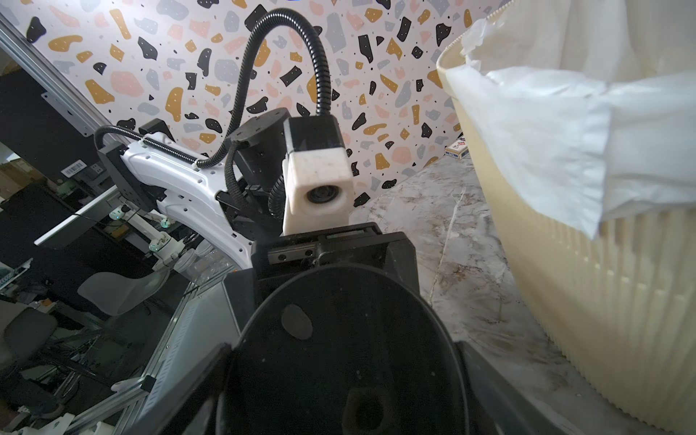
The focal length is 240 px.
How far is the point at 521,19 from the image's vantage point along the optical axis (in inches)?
8.52

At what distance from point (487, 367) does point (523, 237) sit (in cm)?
17.1

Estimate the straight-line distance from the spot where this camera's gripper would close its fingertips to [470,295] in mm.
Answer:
335

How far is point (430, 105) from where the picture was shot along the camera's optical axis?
679mm

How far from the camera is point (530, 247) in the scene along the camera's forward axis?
0.666ft

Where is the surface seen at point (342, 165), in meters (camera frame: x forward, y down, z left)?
(0.123, -0.024, 0.000)

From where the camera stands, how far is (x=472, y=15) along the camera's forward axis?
0.60m

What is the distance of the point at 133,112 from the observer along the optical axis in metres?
0.59

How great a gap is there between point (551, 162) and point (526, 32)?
0.660 feet

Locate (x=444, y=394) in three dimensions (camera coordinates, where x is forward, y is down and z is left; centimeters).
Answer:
(7.7, 5.2, -3.2)

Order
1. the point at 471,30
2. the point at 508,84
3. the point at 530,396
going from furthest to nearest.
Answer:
the point at 530,396 > the point at 471,30 > the point at 508,84

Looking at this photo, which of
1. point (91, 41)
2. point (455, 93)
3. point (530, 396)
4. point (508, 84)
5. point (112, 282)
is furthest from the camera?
point (112, 282)

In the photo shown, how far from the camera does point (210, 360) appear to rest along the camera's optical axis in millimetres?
82

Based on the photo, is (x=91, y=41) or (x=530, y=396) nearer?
(x=530, y=396)

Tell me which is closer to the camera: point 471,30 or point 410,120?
point 471,30

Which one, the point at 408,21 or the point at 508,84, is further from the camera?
the point at 408,21

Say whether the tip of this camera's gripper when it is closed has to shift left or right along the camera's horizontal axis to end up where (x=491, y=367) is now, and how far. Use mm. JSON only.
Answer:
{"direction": "right", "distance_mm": 46}

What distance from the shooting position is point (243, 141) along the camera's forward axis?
0.685 feet

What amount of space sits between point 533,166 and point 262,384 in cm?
13.6

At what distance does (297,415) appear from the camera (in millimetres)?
80

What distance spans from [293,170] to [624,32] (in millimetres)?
314

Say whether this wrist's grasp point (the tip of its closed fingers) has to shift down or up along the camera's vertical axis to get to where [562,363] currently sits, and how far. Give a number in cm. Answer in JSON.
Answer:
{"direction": "down", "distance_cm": 9.8}

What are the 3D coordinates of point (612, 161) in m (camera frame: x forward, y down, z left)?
(0.080, -0.017, -0.089)

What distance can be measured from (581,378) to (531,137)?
0.29m

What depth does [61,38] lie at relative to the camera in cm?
50.9

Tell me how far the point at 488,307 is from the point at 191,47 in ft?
2.49

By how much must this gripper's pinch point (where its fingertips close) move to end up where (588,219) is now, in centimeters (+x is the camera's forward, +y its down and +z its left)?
(0.2, -4.9, -9.8)
